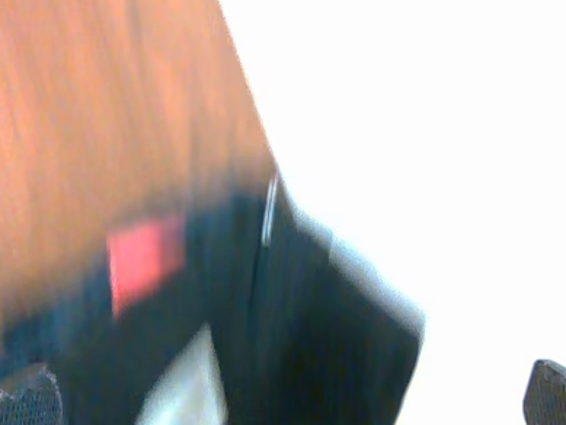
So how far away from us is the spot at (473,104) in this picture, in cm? 33.3 centimeters, roughly.
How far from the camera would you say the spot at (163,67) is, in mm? 433 millimeters or so.
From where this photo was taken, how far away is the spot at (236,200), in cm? It's about 33.8 centimeters away.
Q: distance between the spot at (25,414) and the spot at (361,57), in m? They're about 0.363 meters apart.
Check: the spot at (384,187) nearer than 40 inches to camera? Yes
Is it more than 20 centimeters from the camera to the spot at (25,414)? No
